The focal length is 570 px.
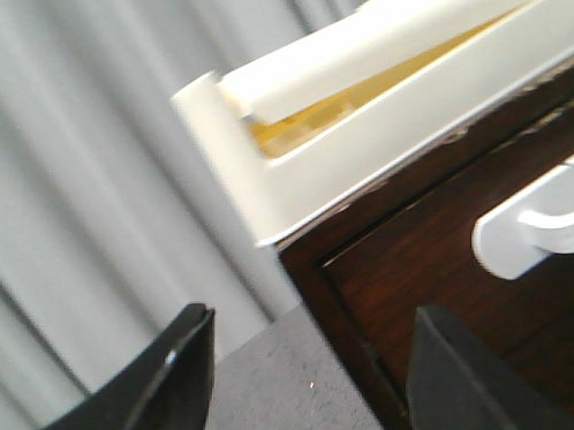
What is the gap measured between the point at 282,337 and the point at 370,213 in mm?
540

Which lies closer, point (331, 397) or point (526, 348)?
point (526, 348)

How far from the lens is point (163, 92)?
2.448 feet

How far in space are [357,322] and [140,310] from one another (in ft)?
1.99

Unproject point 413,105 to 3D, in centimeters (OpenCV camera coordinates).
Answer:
(5.1, -4.4, 22.4)

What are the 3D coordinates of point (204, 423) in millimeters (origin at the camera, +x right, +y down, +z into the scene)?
(-16, 40, 113)

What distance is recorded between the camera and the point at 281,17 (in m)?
0.74

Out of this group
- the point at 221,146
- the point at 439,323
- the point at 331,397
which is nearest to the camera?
the point at 439,323

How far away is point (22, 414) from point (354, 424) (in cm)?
51.9

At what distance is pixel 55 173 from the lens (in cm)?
73.6

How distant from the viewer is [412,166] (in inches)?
8.76

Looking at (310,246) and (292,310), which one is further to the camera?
(292,310)

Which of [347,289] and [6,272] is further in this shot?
[6,272]

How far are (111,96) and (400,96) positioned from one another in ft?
1.95

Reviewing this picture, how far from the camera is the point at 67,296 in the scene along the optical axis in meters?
0.76

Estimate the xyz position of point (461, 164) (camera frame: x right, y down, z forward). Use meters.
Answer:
(0.070, -0.020, 0.226)

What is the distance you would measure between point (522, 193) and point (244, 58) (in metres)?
0.58

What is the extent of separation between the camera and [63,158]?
28.86 inches

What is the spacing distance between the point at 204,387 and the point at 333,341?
12.7 cm

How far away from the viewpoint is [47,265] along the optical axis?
0.75 m

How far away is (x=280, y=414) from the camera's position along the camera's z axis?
0.58 m

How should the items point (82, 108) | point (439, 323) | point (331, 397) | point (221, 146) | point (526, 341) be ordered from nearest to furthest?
point (439, 323) → point (221, 146) → point (526, 341) → point (331, 397) → point (82, 108)

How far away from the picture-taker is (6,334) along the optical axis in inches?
30.06
